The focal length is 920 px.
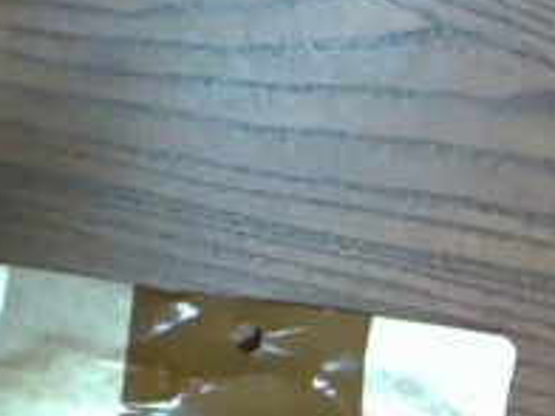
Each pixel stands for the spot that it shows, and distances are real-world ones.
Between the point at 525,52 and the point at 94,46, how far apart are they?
12.0cm

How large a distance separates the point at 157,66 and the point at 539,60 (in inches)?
4.24

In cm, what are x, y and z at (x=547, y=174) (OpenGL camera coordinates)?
(7.4, 1.0, -28.5)

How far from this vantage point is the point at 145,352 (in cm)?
26.4

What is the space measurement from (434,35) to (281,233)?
6.9 centimetres

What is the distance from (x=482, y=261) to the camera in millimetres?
285

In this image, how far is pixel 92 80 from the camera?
0.803 feet

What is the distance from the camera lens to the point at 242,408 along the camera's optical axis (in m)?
0.275

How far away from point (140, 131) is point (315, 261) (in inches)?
2.49

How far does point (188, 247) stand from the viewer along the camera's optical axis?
0.261 metres

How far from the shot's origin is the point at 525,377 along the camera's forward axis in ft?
0.973

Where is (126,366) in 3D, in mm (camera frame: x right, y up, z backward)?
(-44, -45, -264)

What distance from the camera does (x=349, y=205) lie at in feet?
0.890

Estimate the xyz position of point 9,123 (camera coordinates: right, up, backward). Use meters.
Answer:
(-0.072, 0.023, -0.241)

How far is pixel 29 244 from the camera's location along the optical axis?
24.9 cm

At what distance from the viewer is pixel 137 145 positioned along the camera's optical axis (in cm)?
25.2
